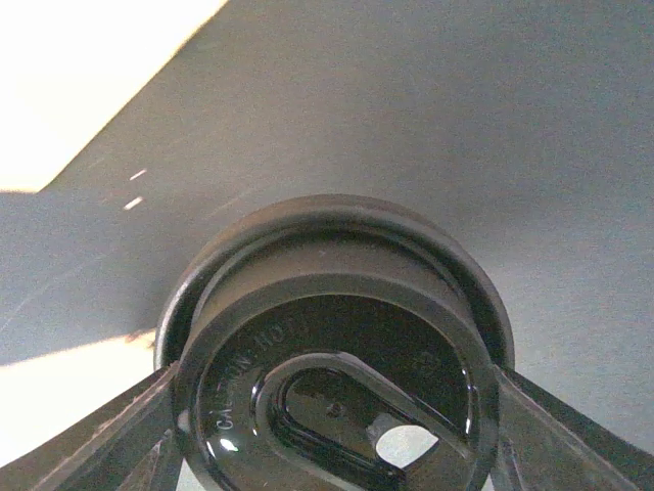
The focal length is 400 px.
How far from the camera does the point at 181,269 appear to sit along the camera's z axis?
24.0 centimetres

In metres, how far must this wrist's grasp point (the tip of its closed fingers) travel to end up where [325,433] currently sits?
0.01

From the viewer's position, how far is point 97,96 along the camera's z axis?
8.55 inches

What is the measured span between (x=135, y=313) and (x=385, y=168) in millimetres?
180

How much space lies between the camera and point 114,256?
25.4 cm

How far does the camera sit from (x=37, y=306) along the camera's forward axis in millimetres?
278

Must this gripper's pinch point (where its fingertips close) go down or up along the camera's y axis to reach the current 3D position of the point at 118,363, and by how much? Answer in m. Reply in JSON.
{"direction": "down", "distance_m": 0.044}

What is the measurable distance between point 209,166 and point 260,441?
0.17 metres

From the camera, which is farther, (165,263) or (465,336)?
(165,263)

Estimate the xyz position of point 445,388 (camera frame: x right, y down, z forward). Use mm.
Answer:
(26, 30, 86)

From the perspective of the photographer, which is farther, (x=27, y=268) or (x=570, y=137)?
(x=27, y=268)

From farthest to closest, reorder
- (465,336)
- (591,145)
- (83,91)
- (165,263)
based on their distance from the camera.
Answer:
(165,263)
(83,91)
(591,145)
(465,336)

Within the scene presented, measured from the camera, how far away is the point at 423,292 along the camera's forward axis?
7.7cm

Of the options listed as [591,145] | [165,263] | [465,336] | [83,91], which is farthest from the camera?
[165,263]

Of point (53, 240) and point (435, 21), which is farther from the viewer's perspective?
point (53, 240)

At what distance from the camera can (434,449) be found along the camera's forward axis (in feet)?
0.30

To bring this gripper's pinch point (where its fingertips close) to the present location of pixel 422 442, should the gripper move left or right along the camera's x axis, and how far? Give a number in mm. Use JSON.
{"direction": "right", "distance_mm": 20}

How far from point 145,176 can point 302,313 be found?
0.651 feet

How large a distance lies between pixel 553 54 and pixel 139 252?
244mm

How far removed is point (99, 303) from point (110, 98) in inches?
5.09

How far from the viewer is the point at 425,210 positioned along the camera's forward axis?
19.6 centimetres

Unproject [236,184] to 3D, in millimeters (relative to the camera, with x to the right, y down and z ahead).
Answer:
(-48, -35, 224)

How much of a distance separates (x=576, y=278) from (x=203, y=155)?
0.20 metres

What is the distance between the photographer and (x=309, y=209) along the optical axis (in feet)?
0.29

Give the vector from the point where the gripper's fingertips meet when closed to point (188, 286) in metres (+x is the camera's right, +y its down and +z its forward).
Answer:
(-0.035, -0.024, 0.000)

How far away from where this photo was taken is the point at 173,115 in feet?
0.76

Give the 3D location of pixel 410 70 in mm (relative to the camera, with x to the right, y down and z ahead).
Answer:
(42, -85, 191)
